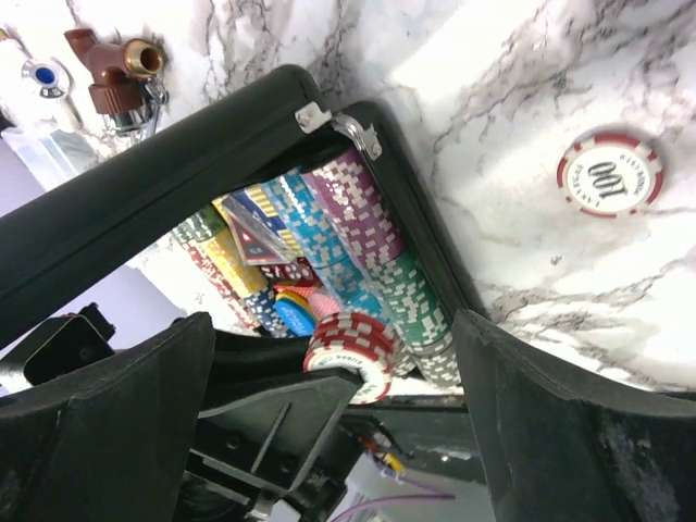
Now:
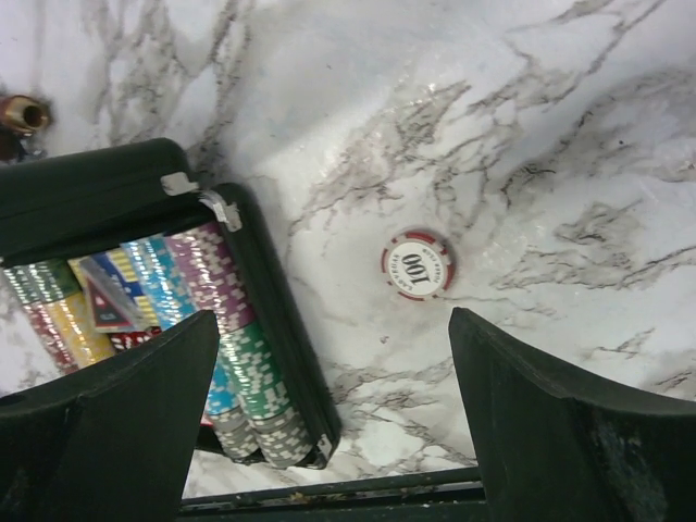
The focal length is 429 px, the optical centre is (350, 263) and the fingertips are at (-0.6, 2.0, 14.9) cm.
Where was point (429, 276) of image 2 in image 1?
[626, 187]
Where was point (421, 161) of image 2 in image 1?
[624, 34]
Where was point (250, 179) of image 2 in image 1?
[384, 92]
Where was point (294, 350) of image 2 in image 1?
[449, 276]
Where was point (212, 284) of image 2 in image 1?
[358, 218]
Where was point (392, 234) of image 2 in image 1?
[572, 139]
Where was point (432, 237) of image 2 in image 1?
[634, 138]
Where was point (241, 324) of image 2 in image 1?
[392, 256]
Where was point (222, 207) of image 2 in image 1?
[359, 132]
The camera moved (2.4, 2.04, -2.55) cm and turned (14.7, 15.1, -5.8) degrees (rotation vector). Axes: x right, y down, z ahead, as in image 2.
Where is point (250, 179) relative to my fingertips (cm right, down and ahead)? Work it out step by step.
Same point in image 1: (384, 92)
Lens distortion: small
Corrected for the turn = (384, 92) rotated by (-14.7, -15.1, 5.8) degrees = (282, 208)
Shift in x = 282 - 250 = 32 px
Pixels from centre = 282 - 350 = -68 px
Depth = (focal length × move right - pixels from centre × move ahead) / shift = (429 × 2.4 - (-68) × (-2.55)) / 32 = (1029.6 - 173.4) / 32 = 856.2 / 32 = 26.8 cm
Right of the camera = (x - centre x) × depth / focal length = (250 - 350) × 26.8 / 429 = -6.2 cm
Down from the camera = (y - centre y) × depth / focal length = (179 - 263) × 26.8 / 429 = -5.2 cm
Offset = (right, down, depth) - fingertips = (-6.2, -5.2, 26.8) - (-0.6, 2.0, 14.9) = (-5.6, -7.2, 11.9) cm
Between the fingers? no
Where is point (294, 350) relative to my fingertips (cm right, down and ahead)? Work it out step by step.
Same point in image 1: (449, 276)
Lens distortion: small
Corrected for the turn = (449, 276) rotated by (-14.7, -15.1, 5.8) degrees = (328, 393)
Shift in y = 393 - 350 = 43 px
Pixels from centre = 393 - 263 = 130 px
Depth = (focal length × move down - pixels from centre × move ahead) / shift = (429 × 2.04 - 130 × (-2.55)) / 43 = (875.16 - (-331.5)) / 43 = 1206.66 / 43 = 28.1 cm
Right of the camera = (x - centre x) × depth / focal length = (294 - 350) × 28.1 / 429 = -3.7 cm
Down from the camera = (y - centre y) × depth / focal length = (350 - 263) × 28.1 / 429 = 5.7 cm
Offset = (right, down, depth) - fingertips = (-3.7, 5.7, 28.1) - (-0.6, 2.0, 14.9) = (-3.1, 3.7, 13.2) cm
Between the fingers? no
